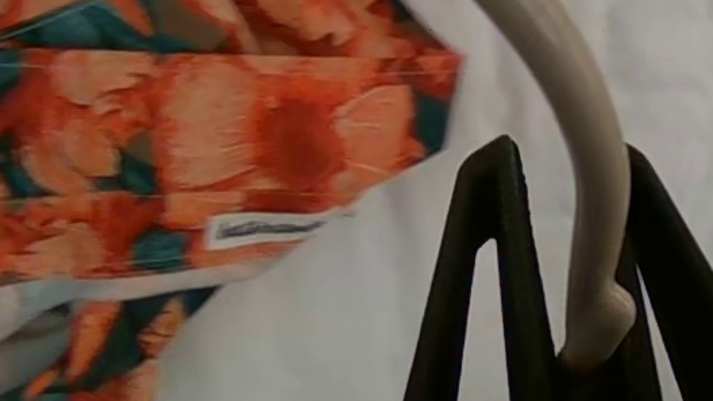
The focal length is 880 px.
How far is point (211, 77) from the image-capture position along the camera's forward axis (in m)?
0.356

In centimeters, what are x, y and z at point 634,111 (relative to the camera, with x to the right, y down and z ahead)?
(15.9, -5.1, 48.8)

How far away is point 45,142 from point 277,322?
0.168 m

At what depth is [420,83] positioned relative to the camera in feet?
1.233

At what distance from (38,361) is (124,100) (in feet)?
0.371

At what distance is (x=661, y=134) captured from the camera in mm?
495

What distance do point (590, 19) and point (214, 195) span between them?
0.761ft

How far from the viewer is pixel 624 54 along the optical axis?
0.478 metres

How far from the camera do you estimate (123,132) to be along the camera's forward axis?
0.352m

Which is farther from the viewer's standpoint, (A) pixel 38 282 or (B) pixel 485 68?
(B) pixel 485 68

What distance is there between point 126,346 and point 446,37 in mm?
215

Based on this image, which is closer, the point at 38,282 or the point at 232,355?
the point at 38,282

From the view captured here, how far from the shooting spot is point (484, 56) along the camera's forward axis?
0.460m

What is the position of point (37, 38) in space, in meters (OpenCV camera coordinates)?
(-0.117, -0.060, 0.349)

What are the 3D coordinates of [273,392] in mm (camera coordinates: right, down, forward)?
(-42, 102, 479)

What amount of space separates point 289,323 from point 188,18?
0.178 metres

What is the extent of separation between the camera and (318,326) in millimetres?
476

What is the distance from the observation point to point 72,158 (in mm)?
349

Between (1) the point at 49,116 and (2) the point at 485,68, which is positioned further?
(2) the point at 485,68

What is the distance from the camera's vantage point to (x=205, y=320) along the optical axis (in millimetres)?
462

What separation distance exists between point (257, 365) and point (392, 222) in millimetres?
103
